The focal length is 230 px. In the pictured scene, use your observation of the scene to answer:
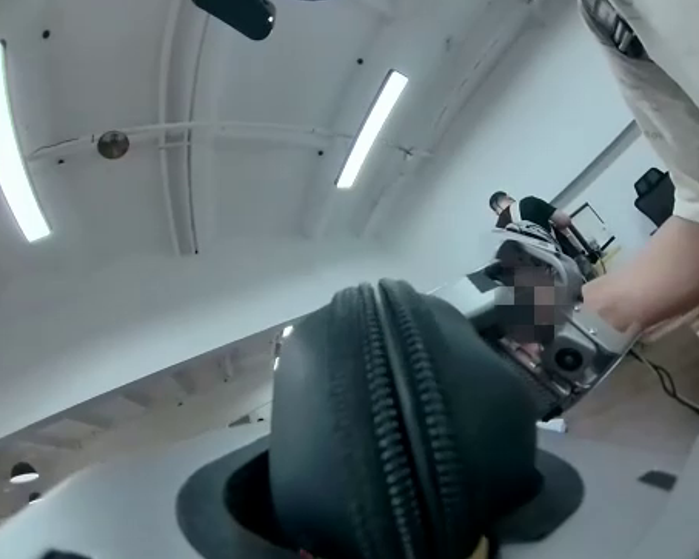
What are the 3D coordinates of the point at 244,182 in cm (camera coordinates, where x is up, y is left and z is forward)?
(106.1, 115.9, 242.2)

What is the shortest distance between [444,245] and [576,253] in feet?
6.521

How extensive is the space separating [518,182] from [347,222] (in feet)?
8.231

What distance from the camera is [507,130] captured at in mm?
2114

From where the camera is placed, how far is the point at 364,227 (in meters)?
3.745

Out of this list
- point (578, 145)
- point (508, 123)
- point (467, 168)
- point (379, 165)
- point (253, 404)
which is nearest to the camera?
point (578, 145)

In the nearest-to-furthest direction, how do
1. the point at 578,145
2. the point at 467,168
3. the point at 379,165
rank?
the point at 578,145 → the point at 467,168 → the point at 379,165

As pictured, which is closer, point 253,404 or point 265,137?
point 265,137

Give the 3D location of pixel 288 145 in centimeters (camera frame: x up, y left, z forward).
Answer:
(141.8, 66.6, 232.7)

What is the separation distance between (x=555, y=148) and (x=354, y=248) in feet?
9.814

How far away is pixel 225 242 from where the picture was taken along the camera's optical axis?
287.1 cm

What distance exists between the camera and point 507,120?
2076 mm

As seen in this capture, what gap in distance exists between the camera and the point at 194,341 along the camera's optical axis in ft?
6.811

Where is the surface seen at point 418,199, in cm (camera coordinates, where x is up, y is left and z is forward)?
(120.6, -98.7, 328.8)

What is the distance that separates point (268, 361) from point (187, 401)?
2151mm

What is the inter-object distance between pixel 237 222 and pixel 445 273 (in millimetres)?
2893

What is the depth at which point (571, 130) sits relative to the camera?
157.1cm

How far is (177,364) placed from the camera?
1.905 m

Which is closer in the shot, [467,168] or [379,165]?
[467,168]

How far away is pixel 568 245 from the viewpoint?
1217 millimetres

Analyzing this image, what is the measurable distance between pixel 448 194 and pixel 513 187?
0.859 m

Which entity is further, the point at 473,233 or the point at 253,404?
the point at 253,404

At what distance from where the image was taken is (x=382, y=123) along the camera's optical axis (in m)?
1.910
